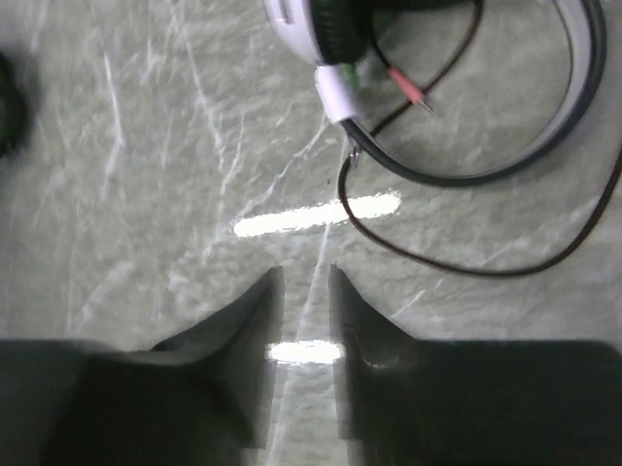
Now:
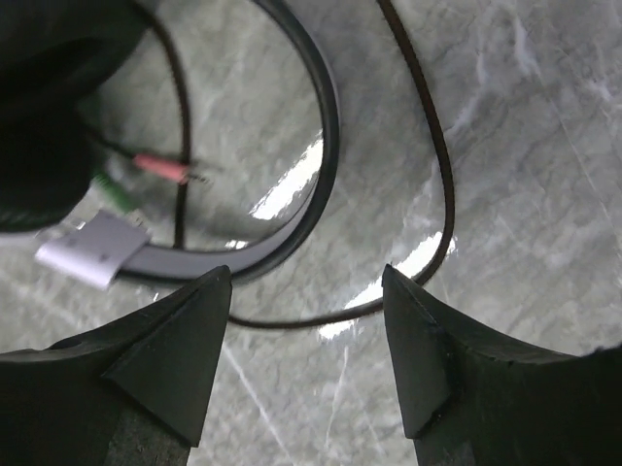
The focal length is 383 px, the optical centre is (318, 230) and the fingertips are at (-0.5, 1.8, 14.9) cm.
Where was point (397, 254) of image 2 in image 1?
[518, 246]
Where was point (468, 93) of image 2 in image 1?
out of view
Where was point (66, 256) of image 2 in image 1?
[334, 85]
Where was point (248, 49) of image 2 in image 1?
[526, 58]
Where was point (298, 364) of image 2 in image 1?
[373, 282]
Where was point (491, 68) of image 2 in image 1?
out of view
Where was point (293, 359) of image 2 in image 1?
[371, 275]
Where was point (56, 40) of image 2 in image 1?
out of view
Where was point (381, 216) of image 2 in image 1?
[528, 212]
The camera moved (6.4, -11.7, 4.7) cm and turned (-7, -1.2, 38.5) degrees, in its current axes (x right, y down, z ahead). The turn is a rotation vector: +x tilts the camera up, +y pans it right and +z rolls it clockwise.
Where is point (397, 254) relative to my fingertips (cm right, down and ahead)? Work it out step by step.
Match in image 1: (518, 246)
Lens distortion: small
Without the rotation = (518, 246) rotated by (7, 1.2, -38.5) degrees = (482, 67)
Shift in y = 67 - 254 = -187 px
Pixels from centre = 67 - 230 = -163 px
Depth = (focal length * move down - pixels from centre * move ahead) / shift = (383 * (-11.7) - (-163) * 4.7) / (-187) = (-4481.1 - (-766.1)) / (-187) = -3715 / (-187) = 19.9 cm
Right of the camera = (x - centre x) * depth / focal length = (397 - 318) * 19.9 / 383 = 4.1 cm
Down from the camera = (y - centre y) * depth / focal length = (254 - 230) * 19.9 / 383 = 1.2 cm
From the fingertips = (right, down, depth) - fingertips = (4.1, 1.2, 19.9) - (-0.5, 1.8, 14.9) = (4.6, -0.6, 5.0) cm
Between the fingers? no
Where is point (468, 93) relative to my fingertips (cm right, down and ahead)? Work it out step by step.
Match in image 1: out of view, so can't triangulate
Estimated depth: about 15.9 cm
Right of the camera = (x - centre x) * depth / focal length = (468 - 318) * 15.9 / 383 = 6.2 cm
Down from the camera = (y - centre y) * depth / focal length = (93 - 230) * 15.9 / 383 = -5.7 cm
From the fingertips = (right, down, depth) - fingertips = (6.2, -5.7, 15.9) - (-0.5, 1.8, 14.9) = (6.7, -7.5, 1.0) cm
Between the fingers? no
